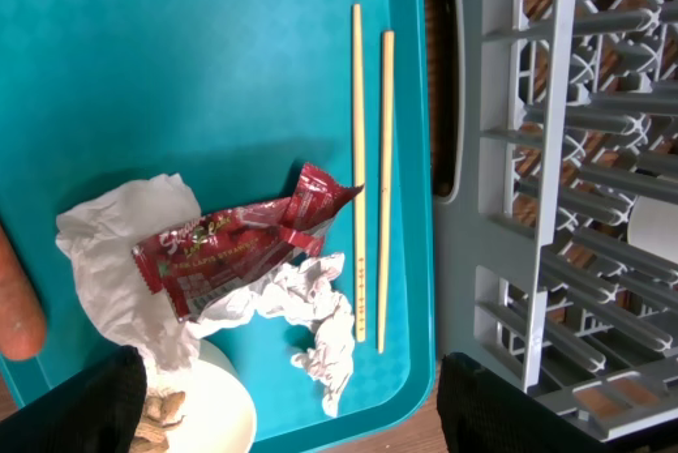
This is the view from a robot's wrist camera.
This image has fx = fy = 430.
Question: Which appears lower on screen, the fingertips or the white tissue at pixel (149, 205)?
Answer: The fingertips are lower in the shot.

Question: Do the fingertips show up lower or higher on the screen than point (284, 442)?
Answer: In the picture, the fingertips appear higher than point (284, 442).

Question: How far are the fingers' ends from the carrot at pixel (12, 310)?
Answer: 0.224 metres, roughly.

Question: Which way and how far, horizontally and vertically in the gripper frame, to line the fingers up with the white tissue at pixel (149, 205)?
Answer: Aligning the claw with the white tissue at pixel (149, 205) in the gripper's own frame takes 0.087 metres to the left and 0.033 metres down.

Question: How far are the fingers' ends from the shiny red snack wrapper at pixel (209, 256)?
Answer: 0.166 metres, roughly.

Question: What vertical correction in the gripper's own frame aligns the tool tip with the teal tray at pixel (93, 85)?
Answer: The up/down offset of the teal tray at pixel (93, 85) from the tool axis, in the end effector's frame, is 0.035 metres up.

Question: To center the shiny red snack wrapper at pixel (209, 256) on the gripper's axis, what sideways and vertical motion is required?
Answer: Move 0.050 metres to the left and 0.059 metres down.

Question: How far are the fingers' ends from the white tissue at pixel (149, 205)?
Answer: 0.187 metres, roughly.

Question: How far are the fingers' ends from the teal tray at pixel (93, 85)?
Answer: 0.215 metres, roughly.

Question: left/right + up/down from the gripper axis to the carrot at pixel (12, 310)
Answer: To line the gripper up with the carrot at pixel (12, 310) in its own frame, it should move 0.164 metres to the left and 0.084 metres down.

